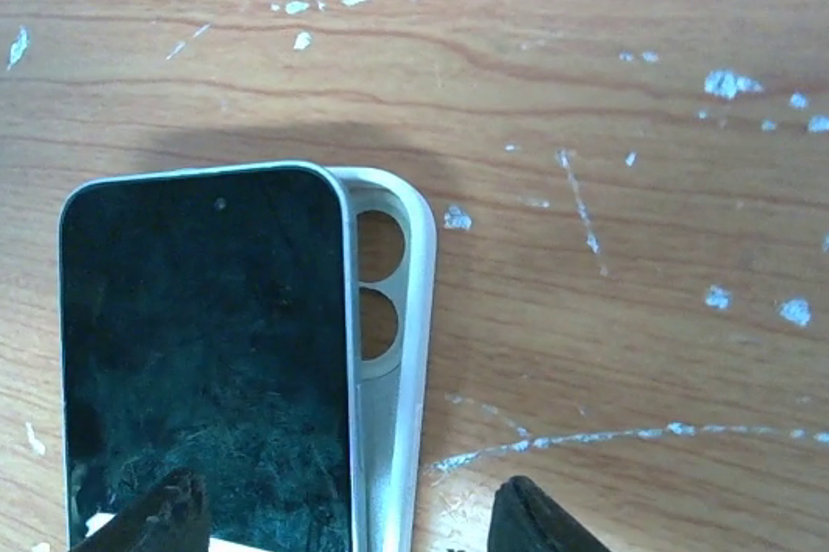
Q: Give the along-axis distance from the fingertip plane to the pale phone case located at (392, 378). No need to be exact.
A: Close to 4 centimeters.
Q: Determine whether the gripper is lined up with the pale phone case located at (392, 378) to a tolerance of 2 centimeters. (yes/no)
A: Yes.
